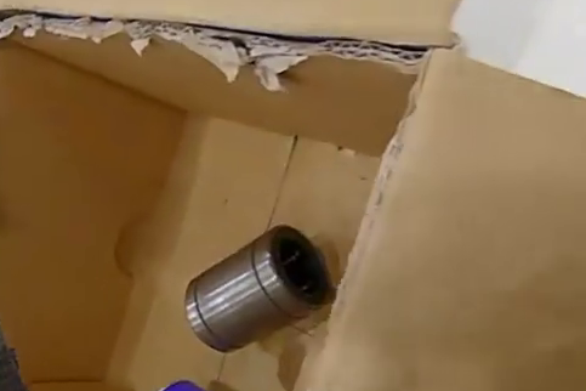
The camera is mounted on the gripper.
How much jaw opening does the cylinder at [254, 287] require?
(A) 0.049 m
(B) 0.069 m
A
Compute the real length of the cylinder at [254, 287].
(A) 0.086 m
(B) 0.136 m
A
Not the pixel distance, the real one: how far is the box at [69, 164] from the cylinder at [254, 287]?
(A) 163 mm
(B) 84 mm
A
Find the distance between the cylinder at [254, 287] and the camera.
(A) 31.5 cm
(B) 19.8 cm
A
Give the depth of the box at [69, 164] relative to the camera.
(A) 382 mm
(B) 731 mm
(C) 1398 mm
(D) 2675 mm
A
